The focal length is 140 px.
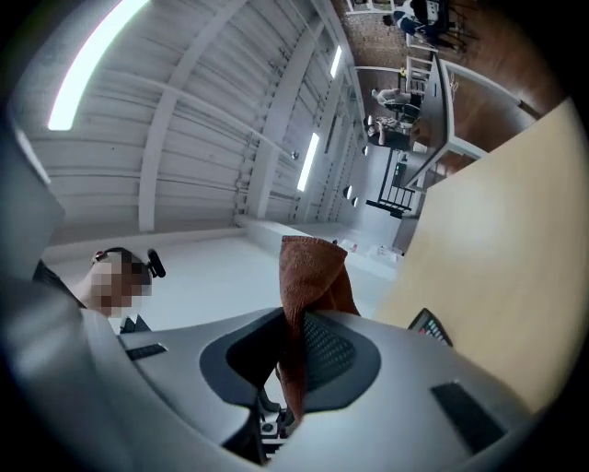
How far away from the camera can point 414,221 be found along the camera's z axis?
280.4cm

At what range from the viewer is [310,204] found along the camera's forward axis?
4160 millimetres

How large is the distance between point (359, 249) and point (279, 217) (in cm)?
204.8

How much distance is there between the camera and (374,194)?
14.702 feet

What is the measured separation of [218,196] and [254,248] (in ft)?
3.25

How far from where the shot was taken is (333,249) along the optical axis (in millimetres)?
110

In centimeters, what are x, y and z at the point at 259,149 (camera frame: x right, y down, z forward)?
(-58.2, -149.2, 215.2)

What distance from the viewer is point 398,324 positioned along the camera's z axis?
16.66 inches

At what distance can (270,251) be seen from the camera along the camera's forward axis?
1815mm

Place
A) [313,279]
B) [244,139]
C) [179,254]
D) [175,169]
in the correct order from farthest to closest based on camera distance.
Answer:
1. [244,139]
2. [175,169]
3. [179,254]
4. [313,279]

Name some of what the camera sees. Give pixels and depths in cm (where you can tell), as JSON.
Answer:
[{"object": "cloth", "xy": [308, 277], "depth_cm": 10.2}, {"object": "calculator", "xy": [431, 324]}]

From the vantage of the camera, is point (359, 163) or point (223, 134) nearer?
point (223, 134)

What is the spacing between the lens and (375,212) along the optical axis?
4882 millimetres

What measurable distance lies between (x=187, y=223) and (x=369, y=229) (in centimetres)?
564.9

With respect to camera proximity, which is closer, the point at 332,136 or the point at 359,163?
the point at 332,136

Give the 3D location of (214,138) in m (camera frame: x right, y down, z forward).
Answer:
(-1.075, -1.325, 1.517)

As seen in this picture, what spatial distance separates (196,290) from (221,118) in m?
2.13

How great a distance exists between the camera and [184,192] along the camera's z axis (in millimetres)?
1460
